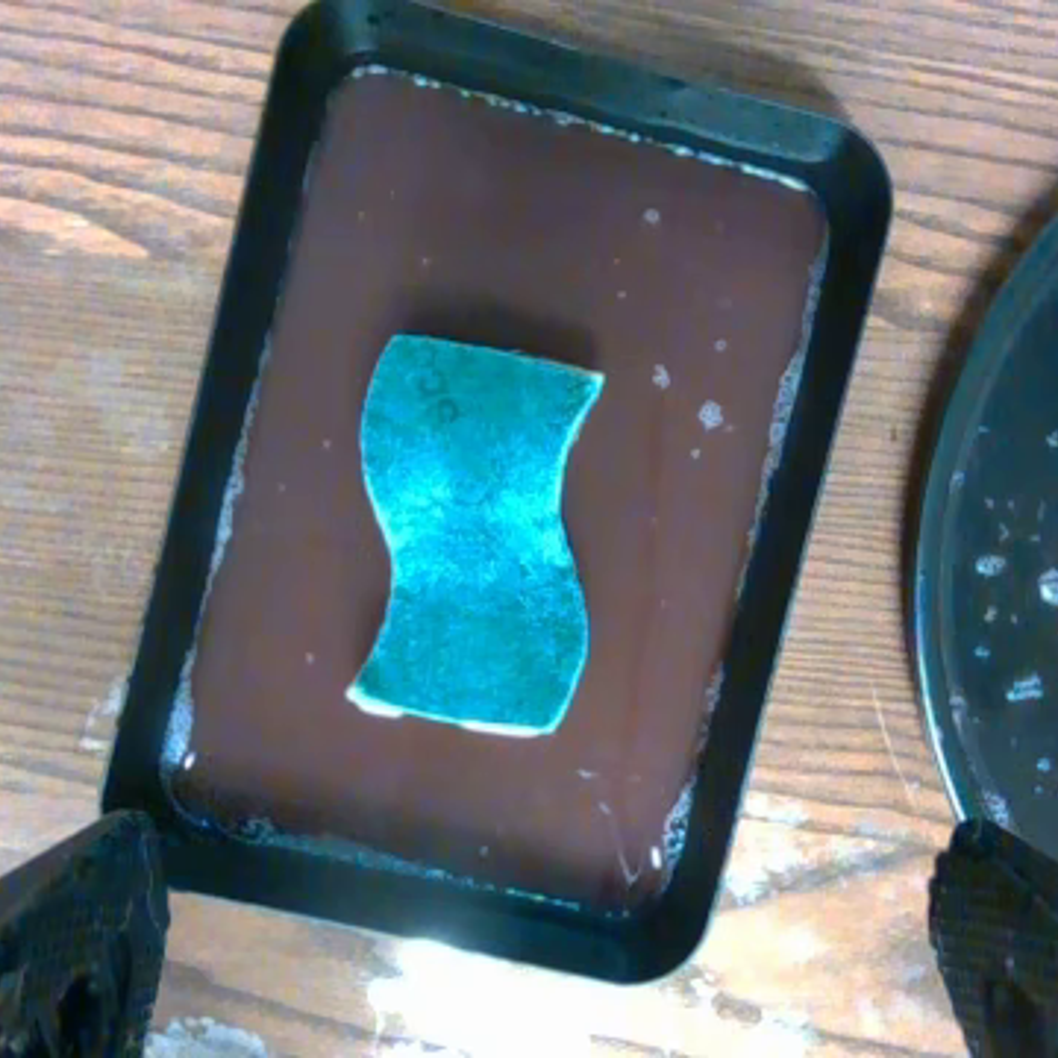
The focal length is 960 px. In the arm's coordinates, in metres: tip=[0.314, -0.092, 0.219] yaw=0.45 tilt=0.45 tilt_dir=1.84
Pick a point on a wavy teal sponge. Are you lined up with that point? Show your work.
Wavy teal sponge: at (471, 530)
Where the gripper would land: (493, 629)
Error right in the image ~ -0.008 m
Error up in the image ~ 0.030 m
Image right, in the arm's axes = (cos(yaw), sin(yaw)) = (cos(0.45), sin(0.45)) = (0.900, 0.435)
Image up, in the arm's axes = (-sin(yaw), cos(yaw)) = (-0.435, 0.900)
Move = error right * image right + error up * image up = -0.008 * (0.900, 0.435) + 0.030 * (-0.435, 0.900) = (-0.020, 0.024) m
Goal = tip + move = (0.314, -0.092) + (-0.020, 0.024) = (0.294, -0.068) m
Length of the move = sqrt((-0.020)**2 + 0.024**2) = 0.031 m
Lined up (within 0.02 m)? 0.031 >= 0.02, so no
